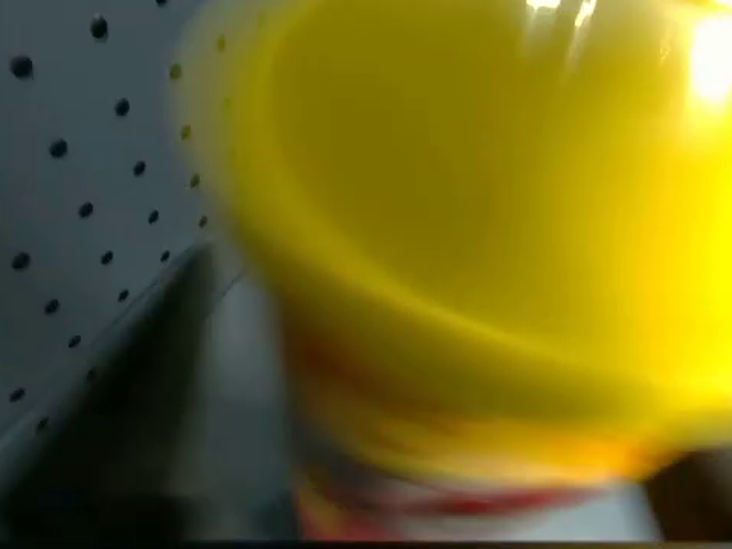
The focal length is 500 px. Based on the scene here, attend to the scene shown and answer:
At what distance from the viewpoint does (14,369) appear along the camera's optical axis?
0.564 ft

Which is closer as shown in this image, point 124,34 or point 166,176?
point 124,34

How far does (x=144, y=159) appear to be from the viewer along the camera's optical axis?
188mm

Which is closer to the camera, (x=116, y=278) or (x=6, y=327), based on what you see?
(x=6, y=327)

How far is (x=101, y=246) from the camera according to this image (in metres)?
0.186

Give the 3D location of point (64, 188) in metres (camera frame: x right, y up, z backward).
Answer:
(-0.098, 0.028, -0.161)

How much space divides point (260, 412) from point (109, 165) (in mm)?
132

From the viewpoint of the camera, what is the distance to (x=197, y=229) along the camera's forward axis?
0.241 meters

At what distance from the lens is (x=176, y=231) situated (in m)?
0.225

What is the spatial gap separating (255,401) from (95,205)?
0.393 feet

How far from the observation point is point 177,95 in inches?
7.52

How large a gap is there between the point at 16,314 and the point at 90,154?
0.194ft

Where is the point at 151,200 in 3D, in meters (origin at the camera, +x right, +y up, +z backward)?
(-0.087, 0.030, -0.202)

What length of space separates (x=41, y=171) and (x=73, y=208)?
19mm

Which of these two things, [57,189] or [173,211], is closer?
[57,189]

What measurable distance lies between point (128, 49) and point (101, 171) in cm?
4.2

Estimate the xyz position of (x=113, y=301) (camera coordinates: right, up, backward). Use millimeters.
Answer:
(-105, -11, -205)

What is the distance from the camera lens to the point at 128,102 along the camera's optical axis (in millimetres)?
171

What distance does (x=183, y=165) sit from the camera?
0.212 m

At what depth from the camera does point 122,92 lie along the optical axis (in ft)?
0.548
